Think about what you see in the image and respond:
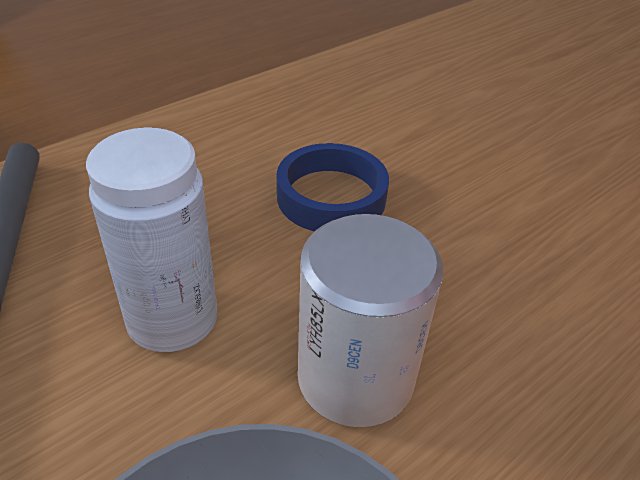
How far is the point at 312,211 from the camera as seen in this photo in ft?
1.559

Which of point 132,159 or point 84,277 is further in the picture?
point 84,277

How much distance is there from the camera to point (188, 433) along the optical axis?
0.355 meters

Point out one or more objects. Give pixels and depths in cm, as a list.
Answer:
- can [364, 317]: 29.0 cm

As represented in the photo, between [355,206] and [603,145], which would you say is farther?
[603,145]

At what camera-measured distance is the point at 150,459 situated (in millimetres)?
294

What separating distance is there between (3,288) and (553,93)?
57.5 centimetres

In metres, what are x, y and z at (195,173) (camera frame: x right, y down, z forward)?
(-0.068, -0.036, 0.329)

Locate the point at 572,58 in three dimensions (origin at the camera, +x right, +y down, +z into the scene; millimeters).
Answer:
(307, -221, 738)

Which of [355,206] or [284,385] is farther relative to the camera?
[355,206]

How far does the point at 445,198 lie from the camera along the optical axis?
1.728ft

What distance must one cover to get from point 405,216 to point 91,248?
0.252m

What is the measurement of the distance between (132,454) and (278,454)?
92 millimetres

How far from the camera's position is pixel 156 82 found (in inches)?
91.85

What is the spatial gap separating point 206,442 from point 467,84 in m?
0.516

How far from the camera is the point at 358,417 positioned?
350mm

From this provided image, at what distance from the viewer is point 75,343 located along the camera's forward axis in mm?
399

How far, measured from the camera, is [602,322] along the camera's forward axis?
16.94 inches
